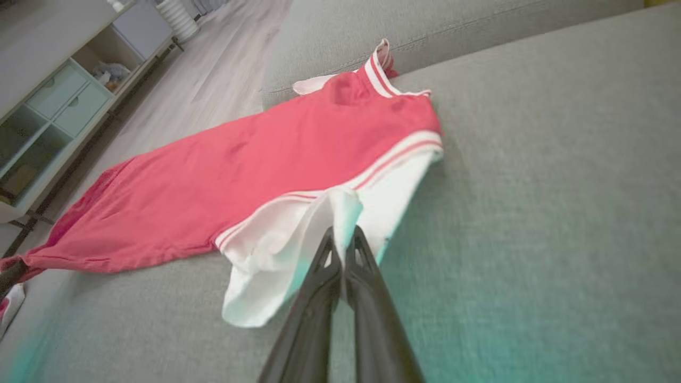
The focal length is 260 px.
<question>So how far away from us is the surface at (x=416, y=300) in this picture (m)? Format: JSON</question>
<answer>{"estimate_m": 0.123}</answer>
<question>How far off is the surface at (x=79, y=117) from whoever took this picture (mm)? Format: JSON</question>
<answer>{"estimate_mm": 1639}</answer>
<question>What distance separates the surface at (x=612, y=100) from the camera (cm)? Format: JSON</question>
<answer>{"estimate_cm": 14.2}</answer>
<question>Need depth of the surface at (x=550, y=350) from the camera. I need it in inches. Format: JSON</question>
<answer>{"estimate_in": 3.8}</answer>
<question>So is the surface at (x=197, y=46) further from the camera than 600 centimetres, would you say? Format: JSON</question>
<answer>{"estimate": false}</answer>
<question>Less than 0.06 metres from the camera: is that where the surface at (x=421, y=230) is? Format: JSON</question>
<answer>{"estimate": false}</answer>
